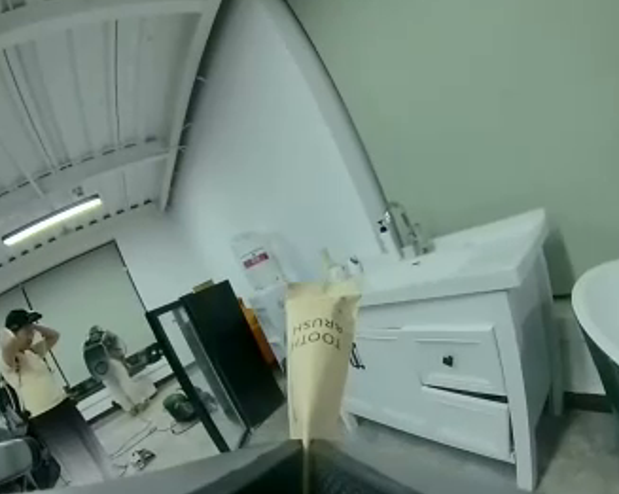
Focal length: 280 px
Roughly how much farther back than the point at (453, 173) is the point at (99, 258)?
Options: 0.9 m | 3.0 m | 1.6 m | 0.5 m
3.0 m
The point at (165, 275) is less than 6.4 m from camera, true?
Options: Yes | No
Yes
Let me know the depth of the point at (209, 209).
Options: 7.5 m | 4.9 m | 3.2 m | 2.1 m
3.2 m
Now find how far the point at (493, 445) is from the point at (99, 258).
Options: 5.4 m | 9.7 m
5.4 m
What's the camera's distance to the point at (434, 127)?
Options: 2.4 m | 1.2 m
1.2 m
